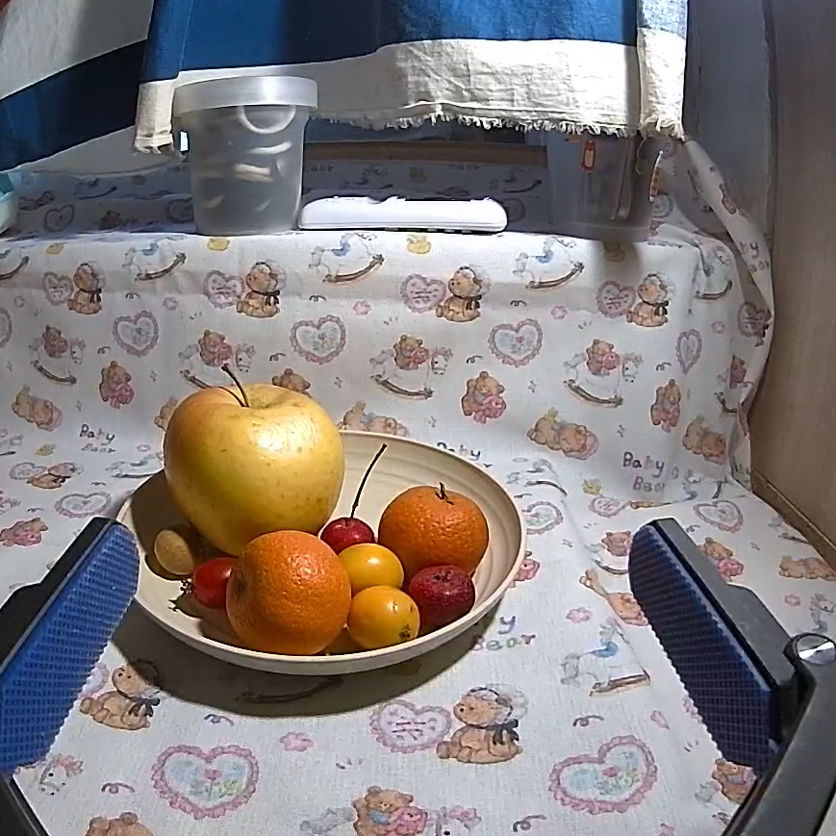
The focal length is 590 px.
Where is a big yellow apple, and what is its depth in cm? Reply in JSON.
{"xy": [254, 455], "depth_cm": 24.3}
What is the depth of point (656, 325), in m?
0.369
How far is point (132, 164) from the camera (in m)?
0.432
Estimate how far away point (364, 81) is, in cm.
39.0
